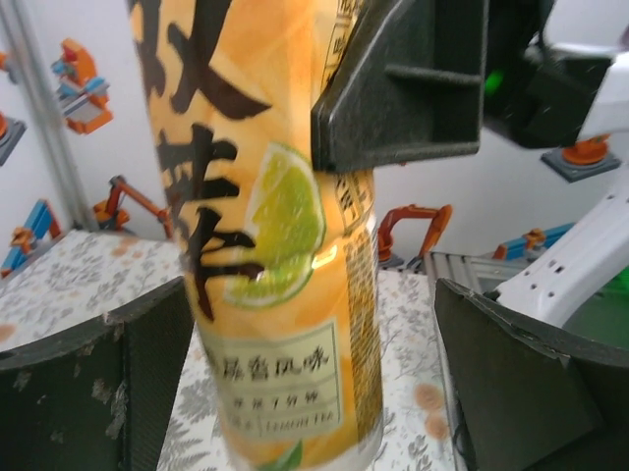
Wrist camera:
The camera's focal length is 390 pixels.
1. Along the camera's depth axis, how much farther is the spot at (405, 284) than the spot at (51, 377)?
24.2 inches
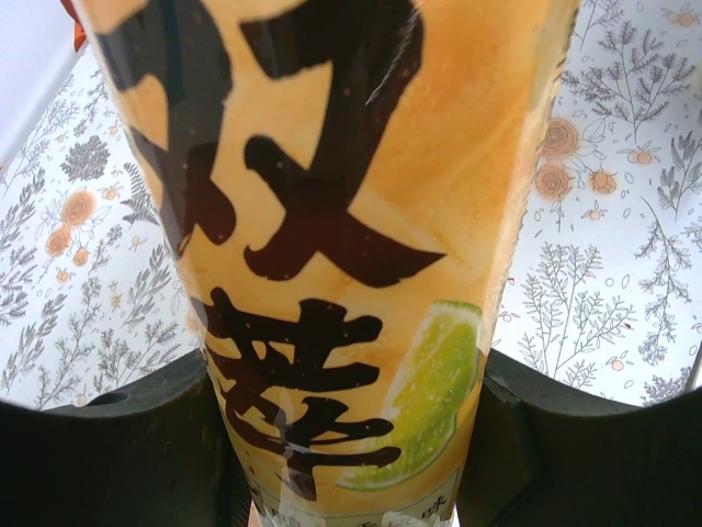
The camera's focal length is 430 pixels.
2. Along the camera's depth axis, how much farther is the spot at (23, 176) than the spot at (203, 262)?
17.1 inches
